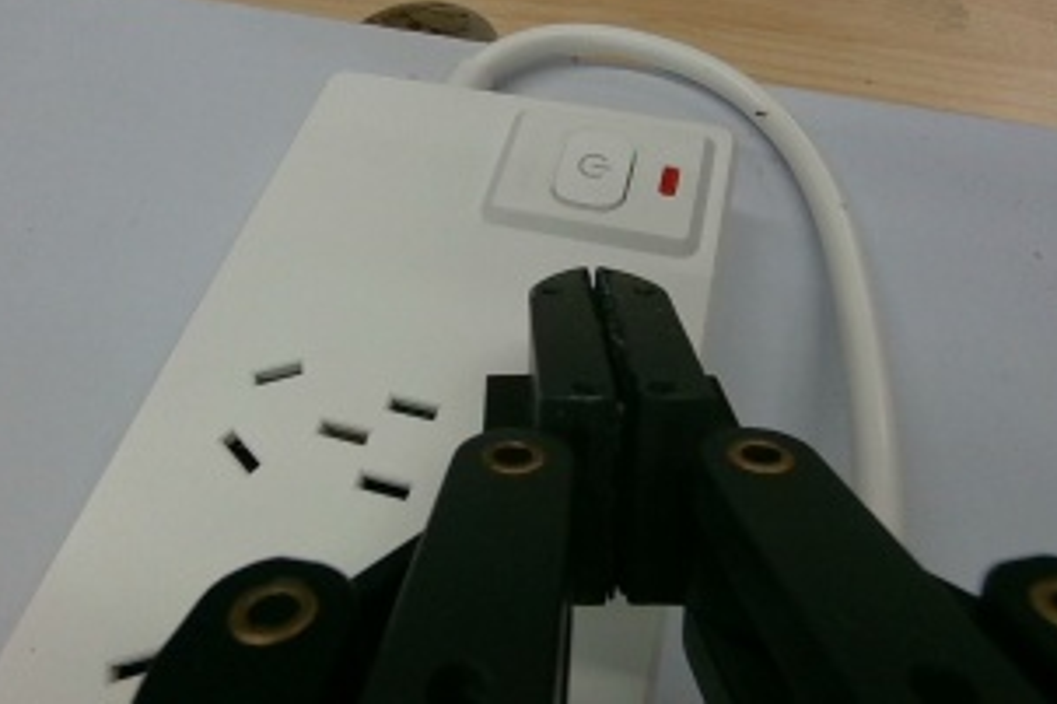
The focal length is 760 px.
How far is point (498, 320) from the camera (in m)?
0.125
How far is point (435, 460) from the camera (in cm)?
11.3
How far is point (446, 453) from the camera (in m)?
0.113
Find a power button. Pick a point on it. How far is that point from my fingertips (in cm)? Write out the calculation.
Where the fingertips would meet: at (587, 327), depth ~ 11.2 cm
Power button: at (596, 159), depth ~ 14.1 cm
Forward = object depth - fingertip depth = 14.1 - 11.2 = 2.9 cm
Right of the fingertips ~ 0.4 cm
Down from the fingertips ~ -2.9 cm
Straight-line distance = sqrt(forward**2 + right**2 + down**2) = sqrt(2.9**2 + 0.4**2 + (-2.9)**2) = 4.1 cm
